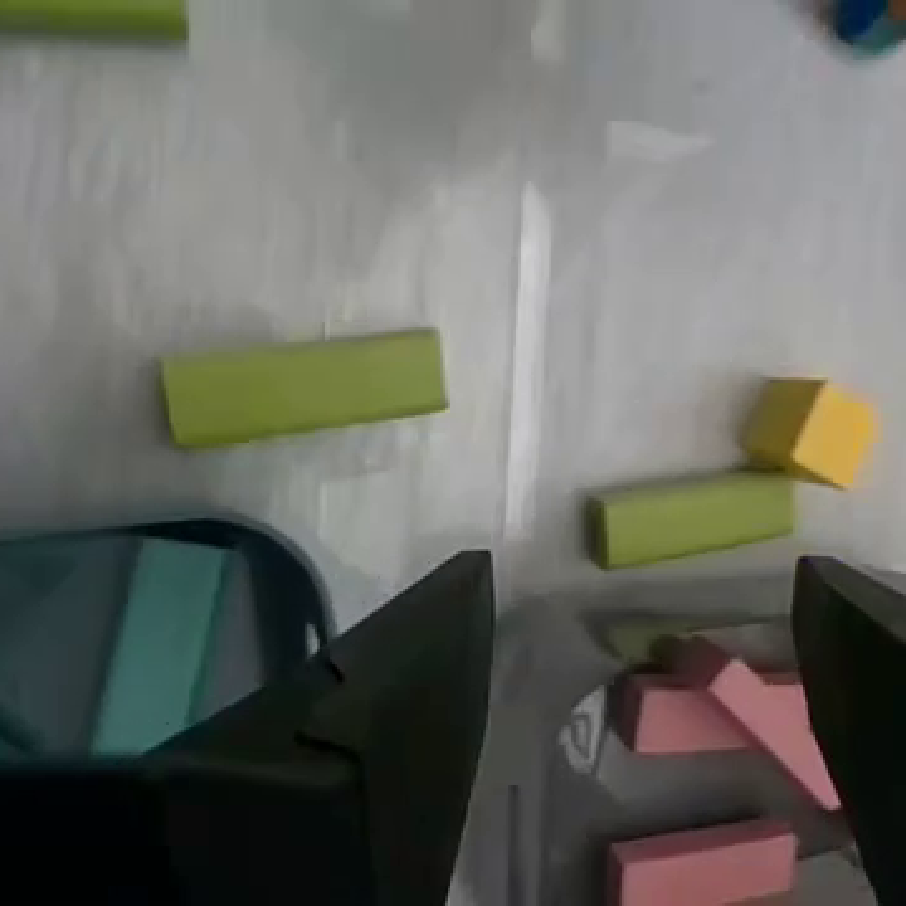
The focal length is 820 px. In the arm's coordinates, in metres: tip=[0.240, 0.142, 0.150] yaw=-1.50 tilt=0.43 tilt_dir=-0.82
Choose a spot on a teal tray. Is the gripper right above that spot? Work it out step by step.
Teal tray: pixel (46, 643)
Going straight down, the gripper lands at: (435, 467)
Error right in the image ≈ -0.108 m
Error up in the image ≈ -0.044 m
Image right, in the arm's axes = (cos(yaw), sin(yaw)) = (cos(-1.50), sin(-1.50)) = (0.071, -0.997)
Image up, in the arm's axes = (-sin(yaw), cos(yaw)) = (0.997, 0.071)
Move = error right * image right + error up * image up = -0.108 * (0.071, -0.997) + (-0.044) * (0.997, 0.071) = (-0.052, 0.105) m
New position = tip + move = (0.240, 0.142) + (-0.052, 0.105) = (0.188, 0.247) m
Distance to move = sqrt((-0.052)^2 + 0.105^2) = 0.117 m
Lined up (within 0.02 m)? 0.117 >= 0.02, so no
